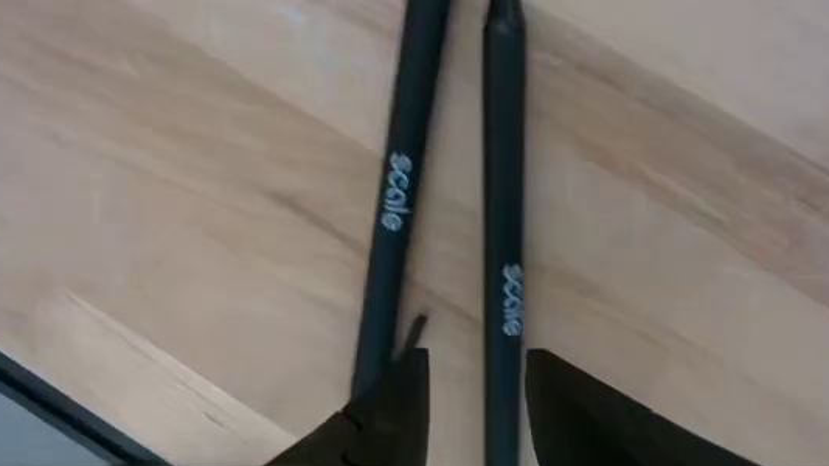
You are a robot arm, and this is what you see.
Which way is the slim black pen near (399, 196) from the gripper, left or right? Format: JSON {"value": "left"}
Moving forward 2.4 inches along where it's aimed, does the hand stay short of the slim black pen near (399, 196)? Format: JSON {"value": false}
